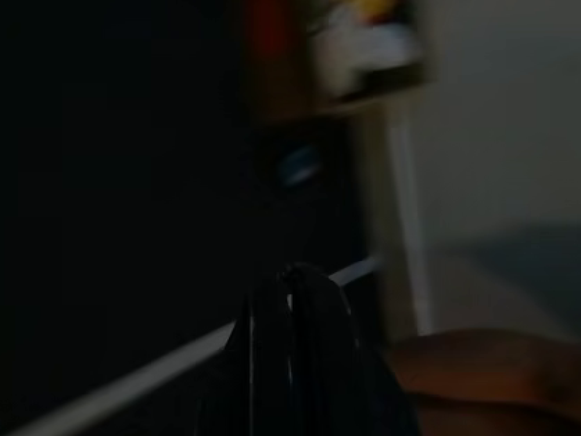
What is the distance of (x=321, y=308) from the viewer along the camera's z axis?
3.52 inches

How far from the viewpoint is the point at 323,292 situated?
0.09 metres

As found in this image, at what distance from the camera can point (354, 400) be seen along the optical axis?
2.97 inches

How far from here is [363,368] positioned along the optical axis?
0.08m

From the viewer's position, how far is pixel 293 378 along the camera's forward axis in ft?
0.25
